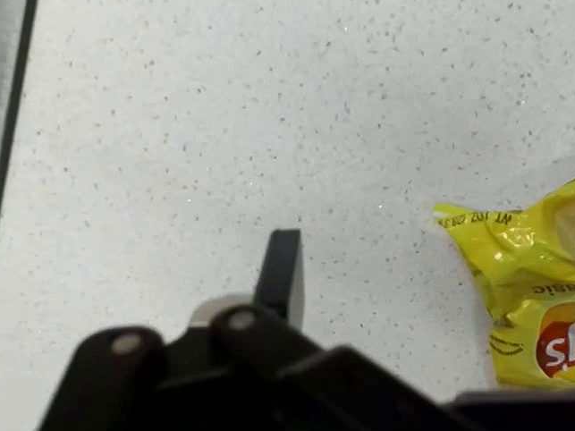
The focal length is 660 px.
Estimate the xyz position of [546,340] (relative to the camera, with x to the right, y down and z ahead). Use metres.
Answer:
(0.143, 0.069, 0.353)

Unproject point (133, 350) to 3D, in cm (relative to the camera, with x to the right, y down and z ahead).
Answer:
(-2.4, 2.2, 11.0)

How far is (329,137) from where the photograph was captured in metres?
0.381

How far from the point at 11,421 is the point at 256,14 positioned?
0.377 metres

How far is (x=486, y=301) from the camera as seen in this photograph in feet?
1.220

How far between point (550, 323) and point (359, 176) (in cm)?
13.6

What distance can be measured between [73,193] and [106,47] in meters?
0.102

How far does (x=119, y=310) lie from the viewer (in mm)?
471

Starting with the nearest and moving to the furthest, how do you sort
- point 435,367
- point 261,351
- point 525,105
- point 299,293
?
1. point 261,351
2. point 299,293
3. point 525,105
4. point 435,367

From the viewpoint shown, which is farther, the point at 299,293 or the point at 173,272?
the point at 173,272

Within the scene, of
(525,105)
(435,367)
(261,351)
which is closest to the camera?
(261,351)

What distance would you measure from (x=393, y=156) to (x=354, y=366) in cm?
28.9

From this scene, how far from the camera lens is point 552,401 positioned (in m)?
0.095

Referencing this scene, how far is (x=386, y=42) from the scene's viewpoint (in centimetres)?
35.1

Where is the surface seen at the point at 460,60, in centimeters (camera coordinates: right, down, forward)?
(9.3, -8.4, 34.4)

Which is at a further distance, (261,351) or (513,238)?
(513,238)

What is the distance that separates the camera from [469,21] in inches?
13.16

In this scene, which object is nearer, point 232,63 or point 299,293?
point 299,293

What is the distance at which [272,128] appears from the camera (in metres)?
0.389

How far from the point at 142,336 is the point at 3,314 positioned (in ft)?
1.406

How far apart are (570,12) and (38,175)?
34.1cm

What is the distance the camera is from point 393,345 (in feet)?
1.386

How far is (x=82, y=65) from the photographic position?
16.08 inches
